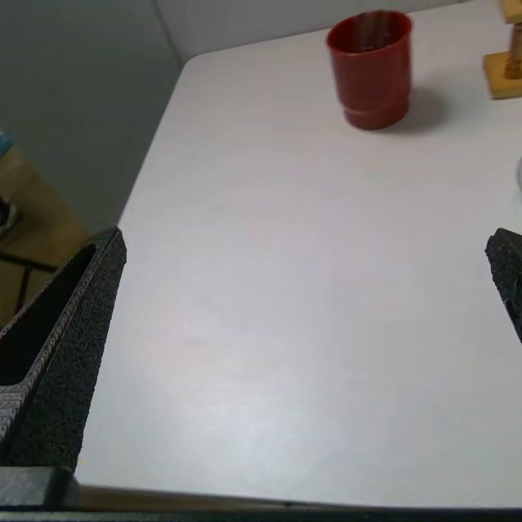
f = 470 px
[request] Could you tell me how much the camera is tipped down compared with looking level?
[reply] 50 degrees.
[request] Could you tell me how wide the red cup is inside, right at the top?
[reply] 75 mm.
